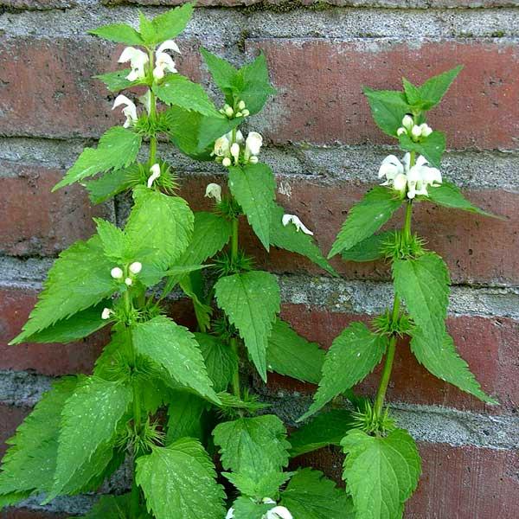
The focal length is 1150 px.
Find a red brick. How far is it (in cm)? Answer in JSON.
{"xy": [413, 376], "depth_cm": 63.5}
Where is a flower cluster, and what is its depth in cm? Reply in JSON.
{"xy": [409, 175], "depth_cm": 54.3}
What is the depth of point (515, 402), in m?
0.62
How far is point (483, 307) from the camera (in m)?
0.62
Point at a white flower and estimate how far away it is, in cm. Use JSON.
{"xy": [134, 62], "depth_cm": 55.0}
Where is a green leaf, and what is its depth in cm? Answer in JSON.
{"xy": [88, 426], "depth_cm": 51.4}
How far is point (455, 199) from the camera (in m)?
0.54
